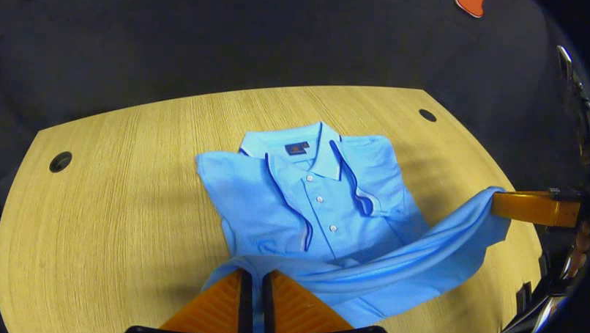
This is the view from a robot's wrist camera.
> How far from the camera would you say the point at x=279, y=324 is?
About 3.1 inches.
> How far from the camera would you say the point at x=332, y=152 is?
About 14.7 inches.
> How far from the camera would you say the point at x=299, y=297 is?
About 4.1 inches.
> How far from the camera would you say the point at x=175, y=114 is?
About 16.0 inches.
